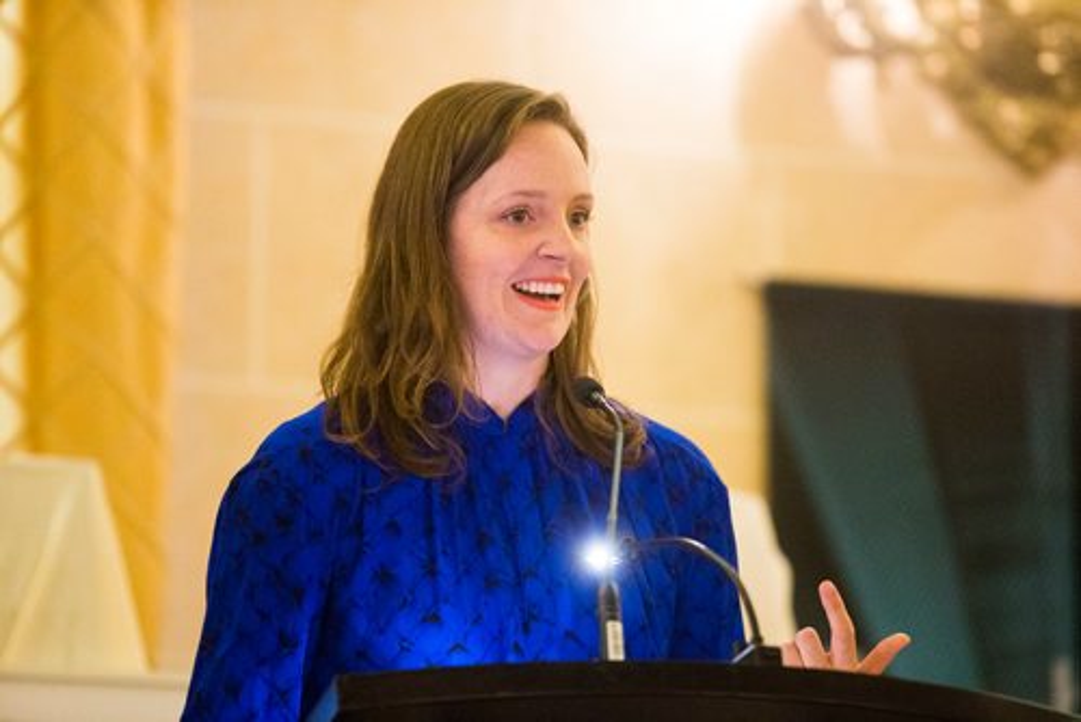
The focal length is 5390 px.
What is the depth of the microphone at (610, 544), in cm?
393.3
